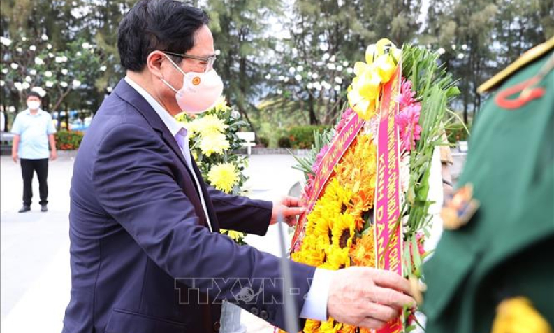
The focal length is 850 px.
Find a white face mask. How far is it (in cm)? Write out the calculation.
Position in the image: (197, 90)
Opposite edges: (161, 80), (221, 92)
Apparent span = √((221 - 161)² + (92 - 80)²) = 61 px
True span ≈ 14.3 cm
Depth = focal length · true span / apparent span = 850 · 14.3 / 61 = 199.3 cm
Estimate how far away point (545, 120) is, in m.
1.073
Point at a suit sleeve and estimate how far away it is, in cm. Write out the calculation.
Position in the image: (180, 229)
Opposite edges: (98, 152), (300, 320)
Apparent span = √((300 - 98)² + (320 - 152)²) = 263 px
True span ≈ 48.4 cm
Depth = focal length · true span / apparent span = 850 · 48.4 / 263 = 156.4 cm
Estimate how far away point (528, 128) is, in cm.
107.8
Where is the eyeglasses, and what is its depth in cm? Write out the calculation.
Position in the image: (195, 57)
Opposite edges: (161, 51), (213, 63)
Apparent span = √((213 - 161)² + (63 - 51)²) = 53 px
True span ≈ 12.1 cm
Depth = focal length · true span / apparent span = 850 · 12.1 / 53 = 194.1 cm
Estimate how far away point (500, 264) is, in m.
1.070
